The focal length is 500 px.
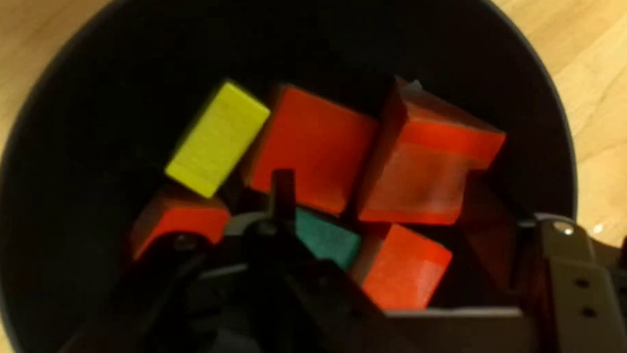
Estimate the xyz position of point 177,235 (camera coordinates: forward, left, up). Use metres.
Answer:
(0.115, 0.031, -0.013)

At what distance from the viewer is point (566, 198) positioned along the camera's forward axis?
0.164 meters

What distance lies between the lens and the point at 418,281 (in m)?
0.184

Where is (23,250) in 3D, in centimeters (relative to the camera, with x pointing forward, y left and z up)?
(13.9, 8.1, -2.0)

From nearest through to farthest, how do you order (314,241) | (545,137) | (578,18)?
(545,137), (314,241), (578,18)

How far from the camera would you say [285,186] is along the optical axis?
0.149m

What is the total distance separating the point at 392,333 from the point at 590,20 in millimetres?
199

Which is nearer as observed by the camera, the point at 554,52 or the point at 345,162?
the point at 345,162

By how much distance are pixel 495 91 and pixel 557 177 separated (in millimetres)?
33

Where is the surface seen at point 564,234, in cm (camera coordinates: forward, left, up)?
(12.4, -6.0, -1.4)

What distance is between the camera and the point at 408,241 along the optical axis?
0.586 feet

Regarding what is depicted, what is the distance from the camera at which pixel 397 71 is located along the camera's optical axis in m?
0.185

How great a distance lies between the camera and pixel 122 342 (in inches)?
3.36

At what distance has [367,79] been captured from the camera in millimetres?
190

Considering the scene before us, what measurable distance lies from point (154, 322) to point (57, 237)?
0.081 meters

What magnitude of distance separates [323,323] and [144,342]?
0.099 feet

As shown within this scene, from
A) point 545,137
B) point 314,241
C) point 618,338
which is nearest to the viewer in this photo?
point 618,338

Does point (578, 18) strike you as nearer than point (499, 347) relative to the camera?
No

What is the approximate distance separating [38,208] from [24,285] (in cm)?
2.1

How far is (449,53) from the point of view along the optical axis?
166mm

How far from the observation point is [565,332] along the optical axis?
0.082m

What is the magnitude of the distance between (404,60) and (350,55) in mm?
19

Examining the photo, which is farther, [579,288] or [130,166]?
[130,166]
